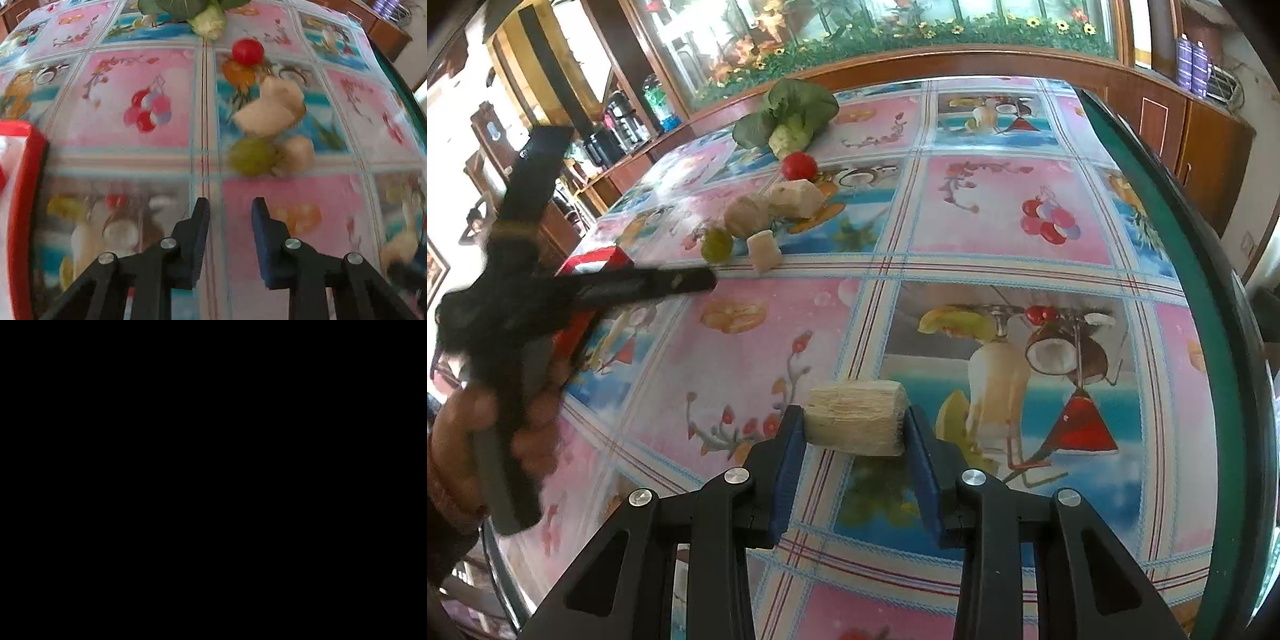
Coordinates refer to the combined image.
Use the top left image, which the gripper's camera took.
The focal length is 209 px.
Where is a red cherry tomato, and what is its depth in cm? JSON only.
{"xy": [248, 50], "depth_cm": 18.7}
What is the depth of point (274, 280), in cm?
6.4
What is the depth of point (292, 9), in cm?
29.1
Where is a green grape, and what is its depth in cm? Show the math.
Location: (252, 156)
Edges: (228, 157), (277, 157)
Apparent size = 277 − 228 = 49 px
True size ≈ 3.1 cm
Distance from the camera = focal length × true size ÷ apparent size = 209 × 3.1 ÷ 49 = 13.2 cm
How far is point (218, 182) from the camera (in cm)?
13.8
